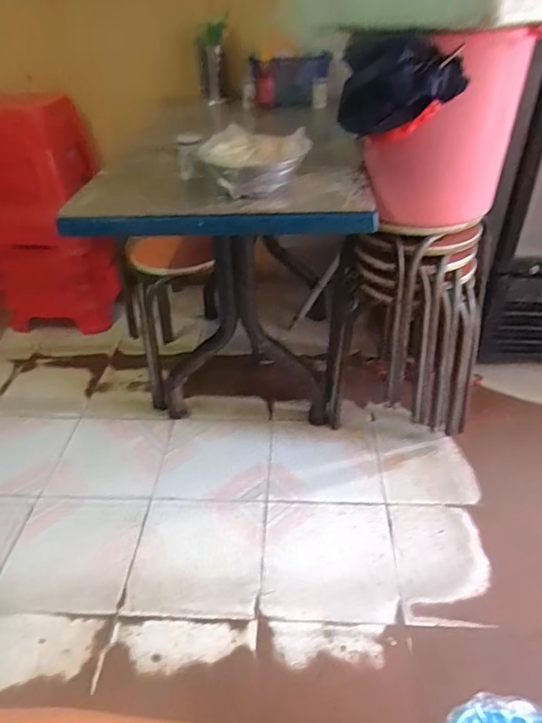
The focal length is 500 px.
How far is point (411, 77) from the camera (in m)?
0.812
